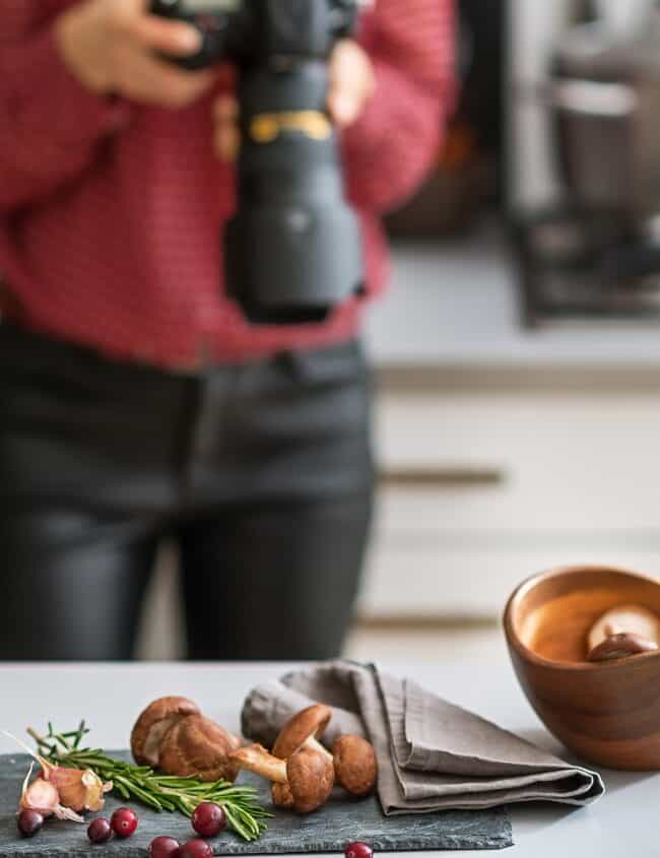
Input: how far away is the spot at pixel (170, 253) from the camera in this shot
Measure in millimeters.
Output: It's 1897 millimeters away.
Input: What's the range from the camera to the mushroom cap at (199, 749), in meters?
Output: The mushroom cap at (199, 749) sits about 1.337 meters away.
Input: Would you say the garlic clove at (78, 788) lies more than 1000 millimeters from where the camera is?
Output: yes
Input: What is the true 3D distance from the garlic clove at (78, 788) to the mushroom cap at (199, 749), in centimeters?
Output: 8.1 centimeters
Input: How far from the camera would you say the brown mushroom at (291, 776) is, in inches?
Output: About 51.4 inches.
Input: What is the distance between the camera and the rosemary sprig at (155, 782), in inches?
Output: It's 52.0 inches away.
